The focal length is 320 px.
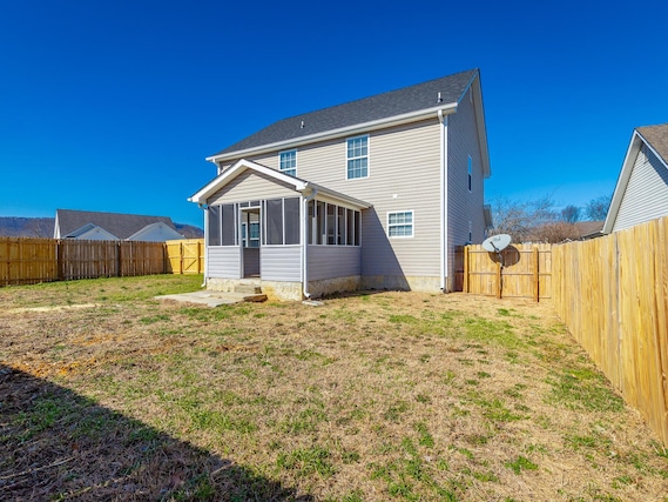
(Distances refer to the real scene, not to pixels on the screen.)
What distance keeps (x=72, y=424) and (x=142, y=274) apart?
18.2 metres

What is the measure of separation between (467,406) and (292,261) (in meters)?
7.00

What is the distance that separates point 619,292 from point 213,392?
4409mm

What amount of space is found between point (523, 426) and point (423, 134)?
10445 mm

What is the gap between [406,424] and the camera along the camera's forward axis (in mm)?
2847

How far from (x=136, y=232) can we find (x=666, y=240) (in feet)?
144

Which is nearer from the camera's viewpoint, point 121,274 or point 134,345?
point 134,345

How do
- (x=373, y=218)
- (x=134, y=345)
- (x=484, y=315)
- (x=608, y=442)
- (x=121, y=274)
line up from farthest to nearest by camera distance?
(x=121, y=274), (x=373, y=218), (x=484, y=315), (x=134, y=345), (x=608, y=442)

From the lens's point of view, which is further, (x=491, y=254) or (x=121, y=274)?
(x=121, y=274)

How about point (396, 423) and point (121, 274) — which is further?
point (121, 274)

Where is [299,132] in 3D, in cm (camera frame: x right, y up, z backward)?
(-152, 519, -1406)

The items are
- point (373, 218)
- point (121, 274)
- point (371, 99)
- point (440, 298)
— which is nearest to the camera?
point (440, 298)

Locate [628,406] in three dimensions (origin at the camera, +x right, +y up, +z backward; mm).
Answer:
(2821, -1488, -3260)

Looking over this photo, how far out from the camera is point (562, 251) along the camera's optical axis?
7.25 metres

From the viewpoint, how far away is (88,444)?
7.81 ft

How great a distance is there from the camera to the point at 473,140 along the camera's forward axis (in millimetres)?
15118

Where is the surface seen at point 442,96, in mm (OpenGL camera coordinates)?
(3826, 5504, -11773)

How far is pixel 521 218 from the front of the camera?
85.9 ft

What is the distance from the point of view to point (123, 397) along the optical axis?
320 cm

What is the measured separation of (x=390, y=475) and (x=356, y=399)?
3.82ft

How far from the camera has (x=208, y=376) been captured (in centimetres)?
383

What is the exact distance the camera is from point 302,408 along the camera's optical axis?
10.2ft

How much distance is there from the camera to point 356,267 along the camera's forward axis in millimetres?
12371
